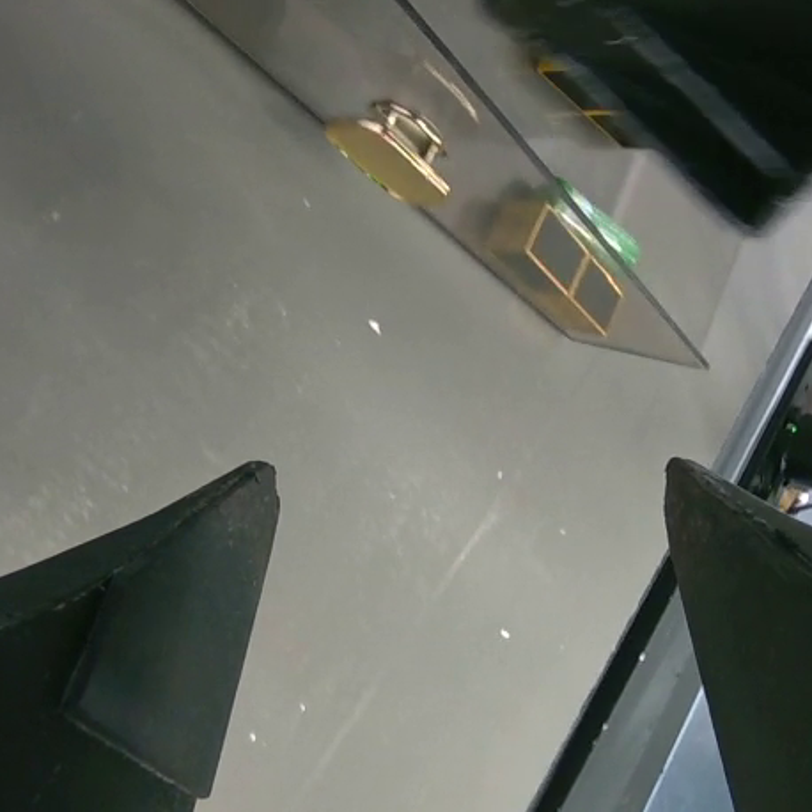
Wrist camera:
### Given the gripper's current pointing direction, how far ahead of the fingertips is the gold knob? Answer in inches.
3

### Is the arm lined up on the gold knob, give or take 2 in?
Yes.

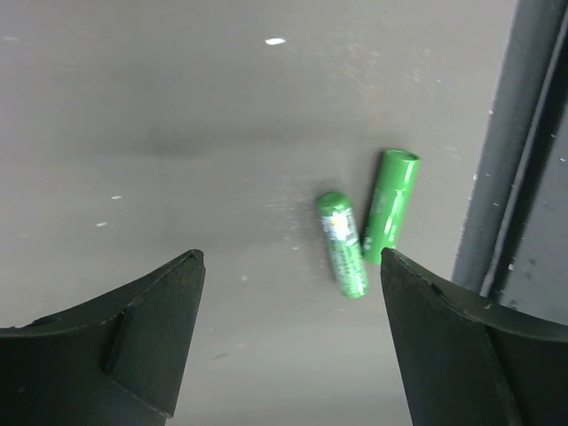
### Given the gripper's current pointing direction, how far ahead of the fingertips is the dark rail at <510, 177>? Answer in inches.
3

